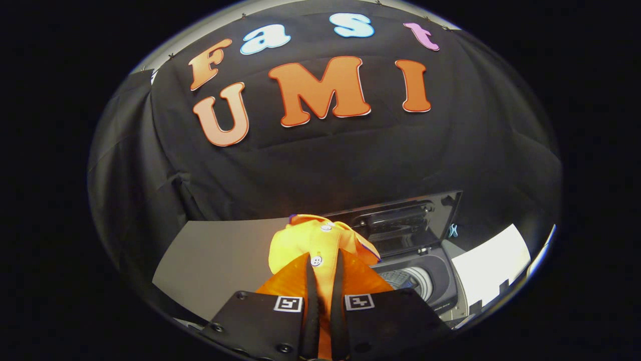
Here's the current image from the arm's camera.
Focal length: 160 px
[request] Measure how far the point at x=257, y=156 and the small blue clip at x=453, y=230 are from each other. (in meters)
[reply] Approximately 1.581 m.
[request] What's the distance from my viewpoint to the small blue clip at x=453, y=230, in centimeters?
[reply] Approximately 99.3 cm.
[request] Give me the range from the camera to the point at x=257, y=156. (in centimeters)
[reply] Approximately 70.9 cm.
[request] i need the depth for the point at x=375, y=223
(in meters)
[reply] Approximately 0.345 m.
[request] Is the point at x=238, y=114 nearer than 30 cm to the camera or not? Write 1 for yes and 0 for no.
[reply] 0
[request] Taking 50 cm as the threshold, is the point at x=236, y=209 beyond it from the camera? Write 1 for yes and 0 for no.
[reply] 1
